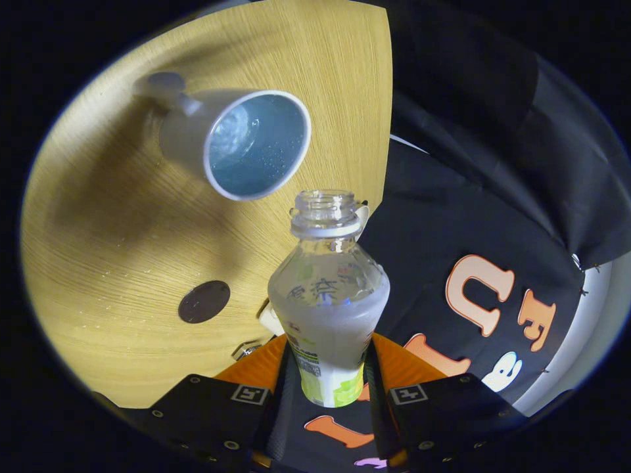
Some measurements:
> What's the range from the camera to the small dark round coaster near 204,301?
That's 296 millimetres.
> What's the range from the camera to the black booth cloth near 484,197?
That's 832 millimetres.
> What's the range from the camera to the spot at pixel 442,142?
That's 800 millimetres.
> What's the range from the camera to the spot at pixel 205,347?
That's 390 millimetres.
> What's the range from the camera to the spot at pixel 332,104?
That's 246 millimetres.
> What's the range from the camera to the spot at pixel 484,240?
That's 726 millimetres.
